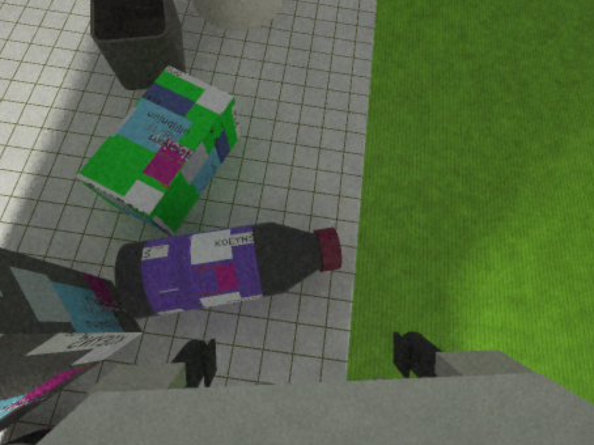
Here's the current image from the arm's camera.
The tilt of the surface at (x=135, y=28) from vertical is 90 deg.
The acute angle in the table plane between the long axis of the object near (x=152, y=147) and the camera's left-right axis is 63 deg.
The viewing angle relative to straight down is 21 deg.
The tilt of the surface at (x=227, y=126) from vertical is 0 deg.
